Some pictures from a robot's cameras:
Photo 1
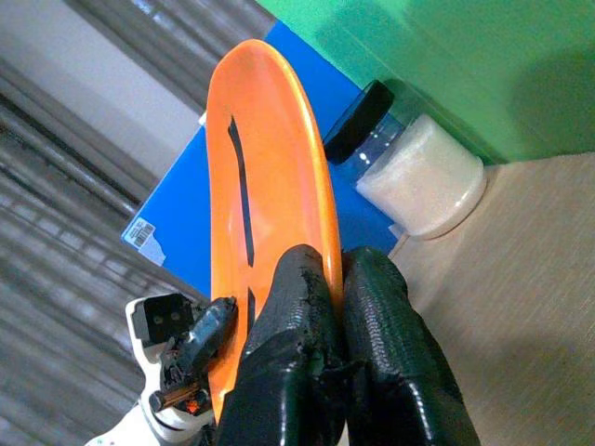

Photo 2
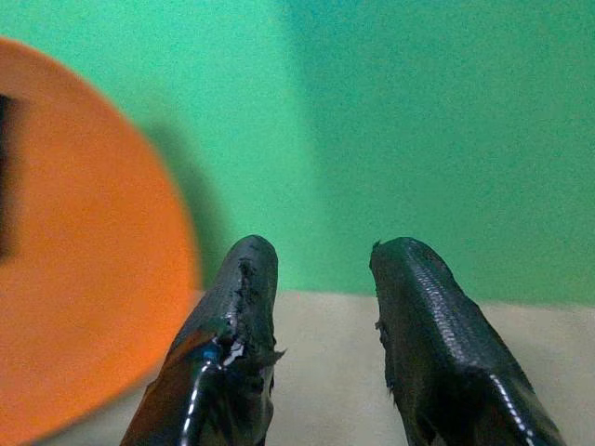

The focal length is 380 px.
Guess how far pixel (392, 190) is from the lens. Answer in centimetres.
around 28.8cm

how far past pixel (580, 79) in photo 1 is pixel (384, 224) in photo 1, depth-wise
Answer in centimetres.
around 25.6cm

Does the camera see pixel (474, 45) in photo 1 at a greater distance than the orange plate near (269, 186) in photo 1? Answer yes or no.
yes

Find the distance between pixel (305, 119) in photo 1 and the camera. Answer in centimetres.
around 9.4cm

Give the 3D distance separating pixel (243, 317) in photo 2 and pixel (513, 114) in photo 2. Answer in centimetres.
around 23.6cm

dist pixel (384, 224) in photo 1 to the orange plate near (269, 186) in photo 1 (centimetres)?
around 35.9cm

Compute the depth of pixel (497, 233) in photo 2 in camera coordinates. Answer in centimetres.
around 28.0cm

